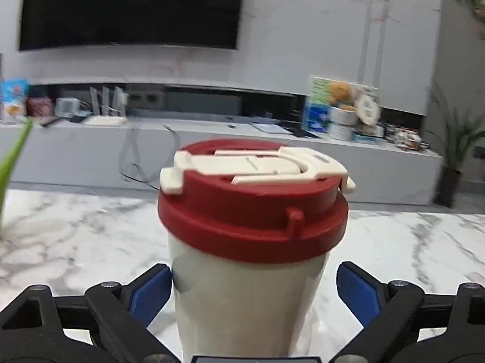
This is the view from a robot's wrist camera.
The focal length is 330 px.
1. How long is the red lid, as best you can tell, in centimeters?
6.9
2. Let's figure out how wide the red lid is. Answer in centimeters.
2.5
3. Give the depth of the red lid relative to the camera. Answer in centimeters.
10.4
